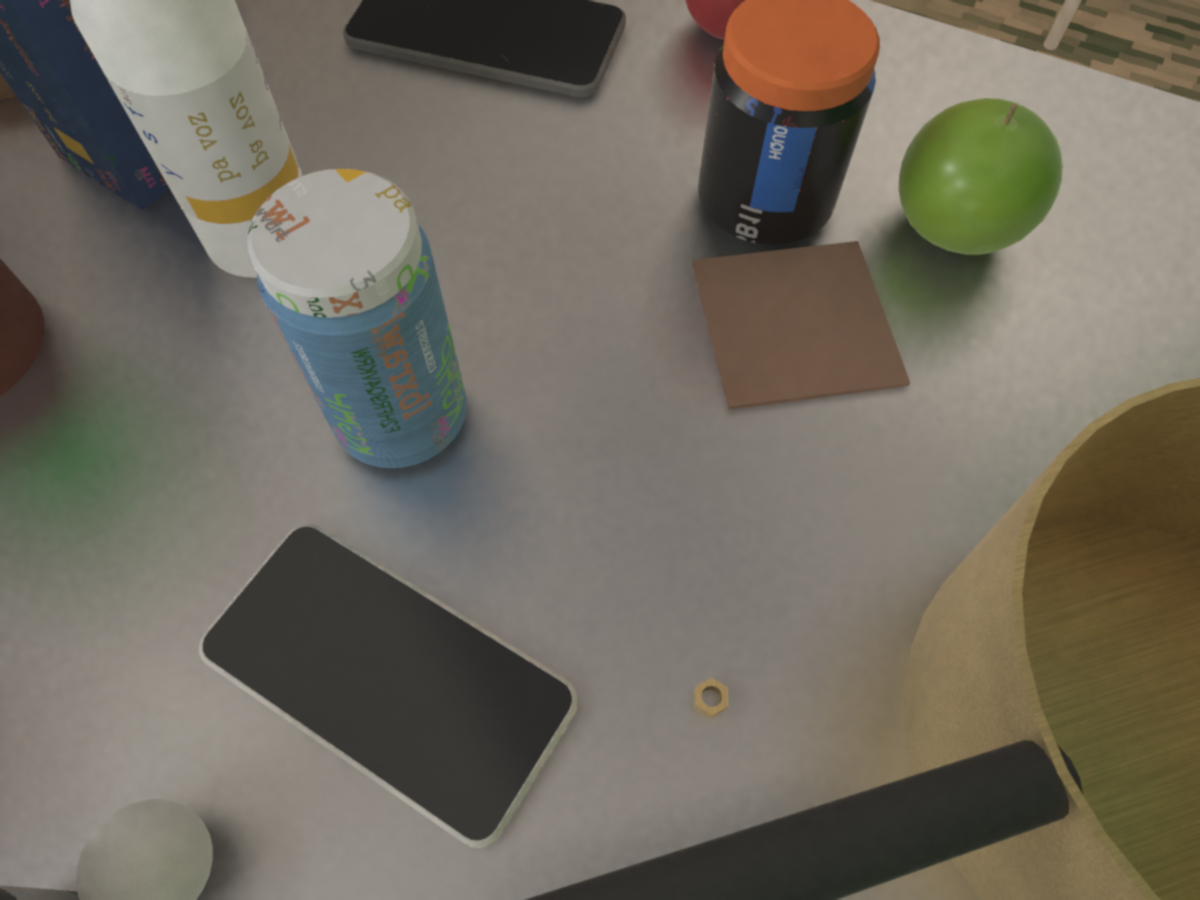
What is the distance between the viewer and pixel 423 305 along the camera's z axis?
13.09 inches

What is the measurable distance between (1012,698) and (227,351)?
14.71 inches

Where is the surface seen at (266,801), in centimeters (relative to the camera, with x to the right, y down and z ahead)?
(-12.8, 13.5, 34.8)

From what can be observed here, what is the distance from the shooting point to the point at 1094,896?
25.4 cm

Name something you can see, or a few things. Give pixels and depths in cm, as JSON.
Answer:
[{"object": "phone", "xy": [496, 38], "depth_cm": 54.1}]

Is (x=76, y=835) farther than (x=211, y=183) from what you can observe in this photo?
No

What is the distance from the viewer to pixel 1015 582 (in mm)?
270

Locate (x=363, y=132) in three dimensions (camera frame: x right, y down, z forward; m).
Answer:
(-0.135, -0.181, 0.515)

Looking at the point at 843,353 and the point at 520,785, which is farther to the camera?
the point at 843,353

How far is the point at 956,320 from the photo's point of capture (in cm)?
45.6

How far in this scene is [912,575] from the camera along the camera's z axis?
39.2cm

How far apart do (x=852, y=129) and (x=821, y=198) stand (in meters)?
0.04

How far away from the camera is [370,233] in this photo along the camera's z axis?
0.31 m

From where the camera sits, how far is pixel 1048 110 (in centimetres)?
52.6

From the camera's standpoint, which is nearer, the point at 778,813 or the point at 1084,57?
the point at 778,813

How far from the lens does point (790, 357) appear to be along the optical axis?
17.37 inches

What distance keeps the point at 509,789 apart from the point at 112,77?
323 millimetres

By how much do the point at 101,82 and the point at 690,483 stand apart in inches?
13.25
